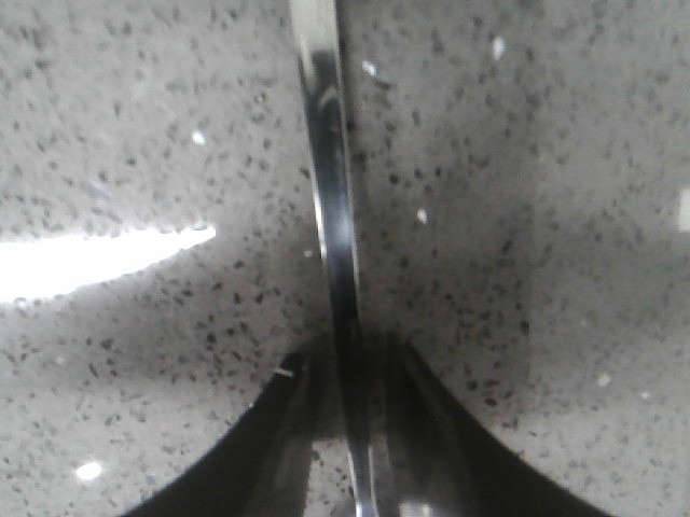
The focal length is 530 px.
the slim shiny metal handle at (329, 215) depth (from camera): 11.2 centimetres
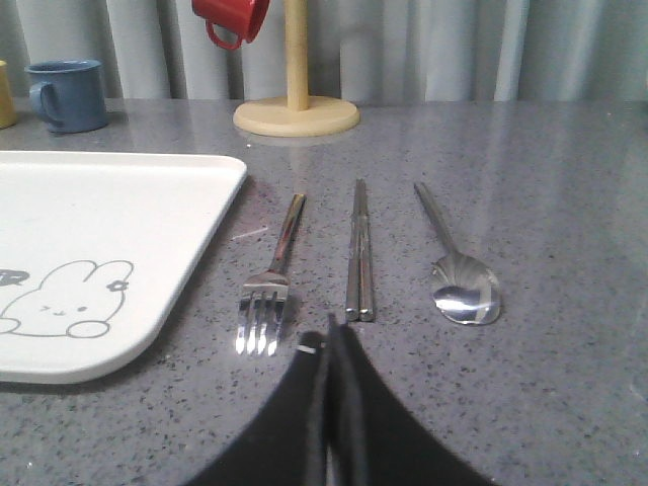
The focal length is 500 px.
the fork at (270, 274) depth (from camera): 27.5 centimetres
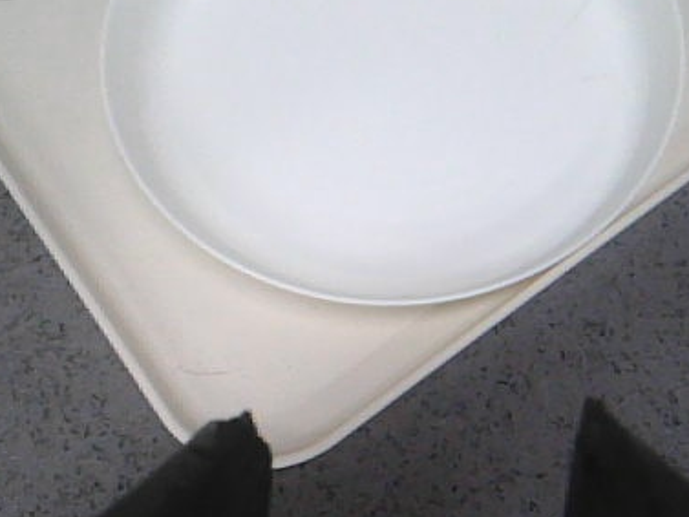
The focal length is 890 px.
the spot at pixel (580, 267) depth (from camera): 27.8 centimetres
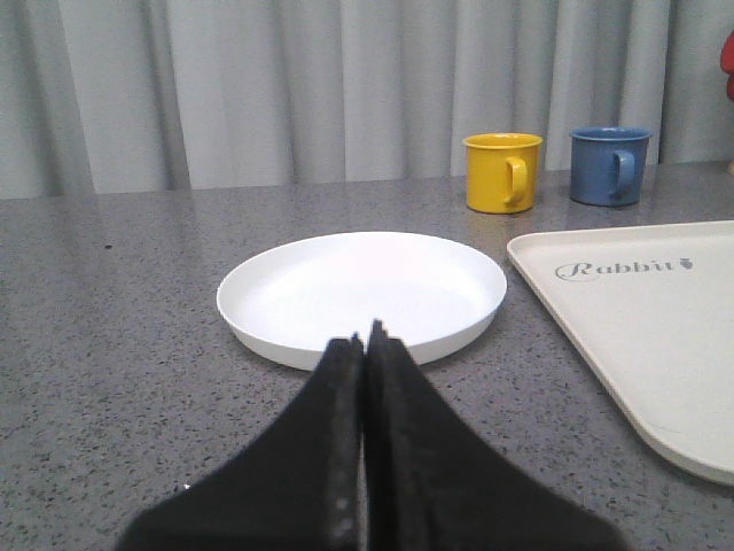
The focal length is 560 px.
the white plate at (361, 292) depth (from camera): 40.7 centimetres
